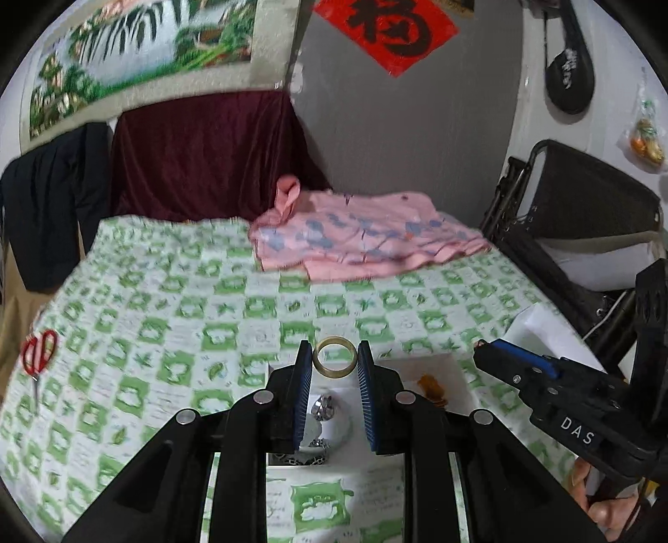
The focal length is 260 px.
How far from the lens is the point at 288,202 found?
19.77 inches

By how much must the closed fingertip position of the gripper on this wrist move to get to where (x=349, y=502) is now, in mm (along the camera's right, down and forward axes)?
(11, 140, 21)

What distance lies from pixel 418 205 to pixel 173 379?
71.6 centimetres

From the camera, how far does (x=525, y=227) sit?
24.79 inches

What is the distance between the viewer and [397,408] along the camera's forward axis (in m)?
0.07

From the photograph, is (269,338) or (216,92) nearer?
(269,338)

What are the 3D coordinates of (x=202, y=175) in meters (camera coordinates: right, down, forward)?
(-0.278, -0.228, 0.452)

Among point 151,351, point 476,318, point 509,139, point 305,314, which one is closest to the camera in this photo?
point 151,351

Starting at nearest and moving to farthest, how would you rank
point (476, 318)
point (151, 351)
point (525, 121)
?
point (151, 351) → point (476, 318) → point (525, 121)

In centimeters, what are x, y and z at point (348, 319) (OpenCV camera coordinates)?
(1.7, 4.4, 32.8)

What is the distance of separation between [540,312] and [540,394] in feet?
1.12

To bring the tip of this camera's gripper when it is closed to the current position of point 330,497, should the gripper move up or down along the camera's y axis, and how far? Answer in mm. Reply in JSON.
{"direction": "down", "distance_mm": 136}

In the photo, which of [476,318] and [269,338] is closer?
[269,338]

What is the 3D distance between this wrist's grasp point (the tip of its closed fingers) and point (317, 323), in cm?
18.7

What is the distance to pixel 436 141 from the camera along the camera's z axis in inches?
26.47

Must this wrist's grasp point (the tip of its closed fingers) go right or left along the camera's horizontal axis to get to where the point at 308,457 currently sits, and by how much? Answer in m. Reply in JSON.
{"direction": "left", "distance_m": 0.022}

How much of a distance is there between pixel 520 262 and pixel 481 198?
33.0cm

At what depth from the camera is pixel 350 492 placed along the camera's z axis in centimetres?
16.0

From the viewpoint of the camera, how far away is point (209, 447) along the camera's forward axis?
0.203 feet

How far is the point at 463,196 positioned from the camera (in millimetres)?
793

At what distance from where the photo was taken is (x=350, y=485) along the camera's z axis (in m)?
0.17

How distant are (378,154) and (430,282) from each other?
0.47 meters

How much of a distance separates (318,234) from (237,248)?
0.15 m

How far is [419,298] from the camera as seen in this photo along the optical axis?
37.9cm

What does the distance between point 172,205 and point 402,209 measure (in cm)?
58.6

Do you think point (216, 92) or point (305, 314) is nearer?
point (305, 314)

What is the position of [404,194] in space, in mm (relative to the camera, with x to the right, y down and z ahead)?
(212, -278, 737)
